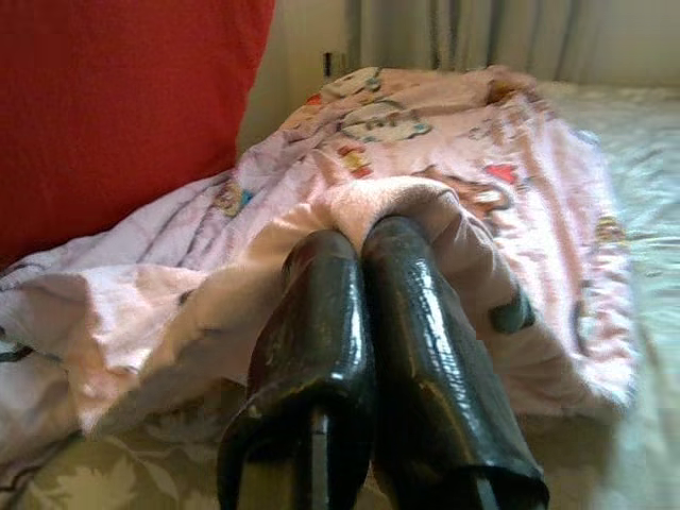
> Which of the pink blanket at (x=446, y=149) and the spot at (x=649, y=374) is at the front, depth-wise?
The spot at (x=649, y=374) is closest.
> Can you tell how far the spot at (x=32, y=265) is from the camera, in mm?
513 millimetres or so.
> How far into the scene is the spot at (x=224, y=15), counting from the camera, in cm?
60.2 centimetres or so.
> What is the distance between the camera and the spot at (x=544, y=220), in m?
That's 0.684 metres.
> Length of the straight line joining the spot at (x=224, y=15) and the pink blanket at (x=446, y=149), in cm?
~49.7 centimetres
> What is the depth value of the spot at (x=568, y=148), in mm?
The spot at (x=568, y=148) sits about 853 millimetres away.
